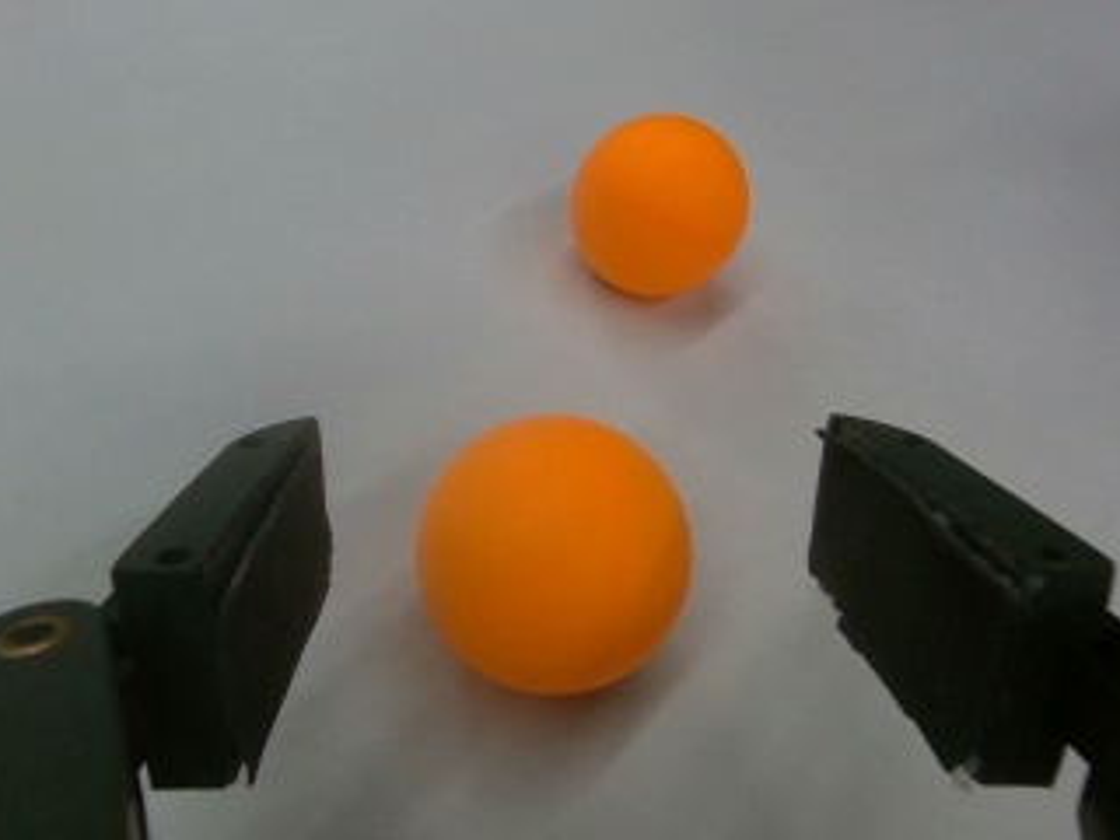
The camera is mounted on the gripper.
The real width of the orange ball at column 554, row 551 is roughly 3.6 cm.
